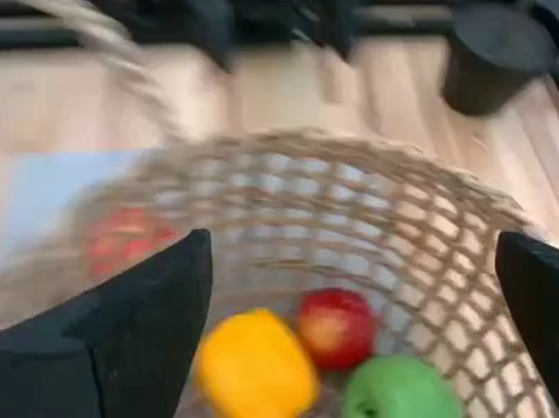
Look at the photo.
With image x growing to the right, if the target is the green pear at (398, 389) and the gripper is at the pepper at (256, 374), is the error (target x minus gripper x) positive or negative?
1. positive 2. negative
1
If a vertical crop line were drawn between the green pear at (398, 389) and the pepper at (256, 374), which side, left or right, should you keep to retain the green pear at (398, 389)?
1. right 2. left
1
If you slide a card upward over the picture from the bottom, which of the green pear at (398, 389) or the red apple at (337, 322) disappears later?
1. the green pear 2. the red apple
2
